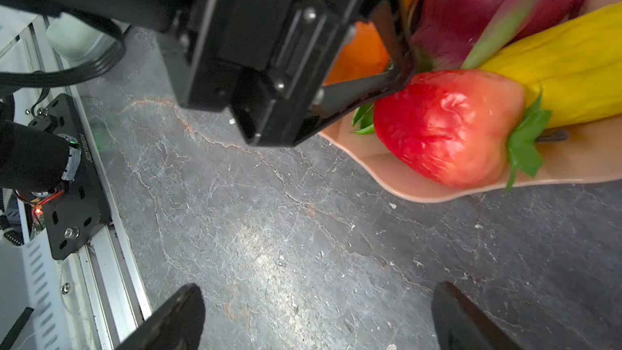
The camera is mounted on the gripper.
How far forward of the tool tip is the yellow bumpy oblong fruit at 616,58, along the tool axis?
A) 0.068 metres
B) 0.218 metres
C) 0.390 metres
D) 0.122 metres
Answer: A
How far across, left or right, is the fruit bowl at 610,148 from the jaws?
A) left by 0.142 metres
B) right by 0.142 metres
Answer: B
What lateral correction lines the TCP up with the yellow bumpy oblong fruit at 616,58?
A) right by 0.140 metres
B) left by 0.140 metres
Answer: A
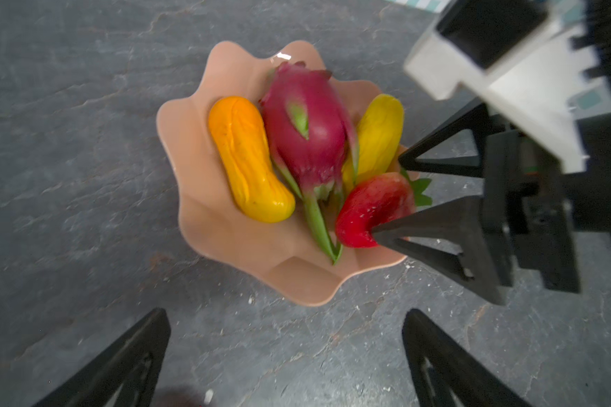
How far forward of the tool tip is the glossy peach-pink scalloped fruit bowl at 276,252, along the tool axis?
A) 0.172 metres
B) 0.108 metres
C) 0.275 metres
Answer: B
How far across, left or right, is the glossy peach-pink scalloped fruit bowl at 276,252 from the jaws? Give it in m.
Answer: left by 0.004 metres
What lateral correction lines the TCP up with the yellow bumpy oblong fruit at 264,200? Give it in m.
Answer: left by 0.014 metres
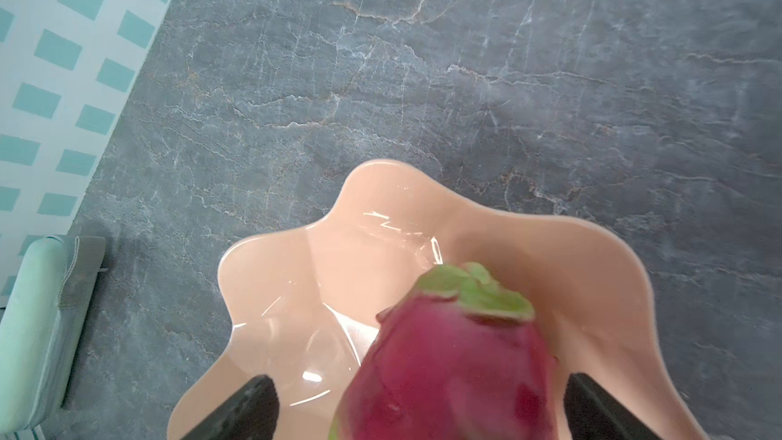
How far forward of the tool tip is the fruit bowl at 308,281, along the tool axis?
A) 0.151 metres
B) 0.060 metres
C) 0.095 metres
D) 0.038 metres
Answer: C
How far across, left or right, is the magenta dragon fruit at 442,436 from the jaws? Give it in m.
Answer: right by 0.007 metres
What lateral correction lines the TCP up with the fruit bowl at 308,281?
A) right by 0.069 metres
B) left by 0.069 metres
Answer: B
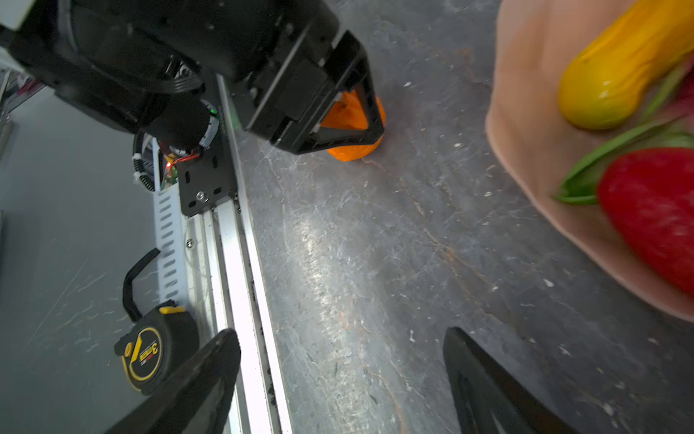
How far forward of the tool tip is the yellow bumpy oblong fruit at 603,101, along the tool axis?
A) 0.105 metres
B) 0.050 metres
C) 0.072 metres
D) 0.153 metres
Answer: A
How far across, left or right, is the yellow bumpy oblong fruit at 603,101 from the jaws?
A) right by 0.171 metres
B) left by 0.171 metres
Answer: A
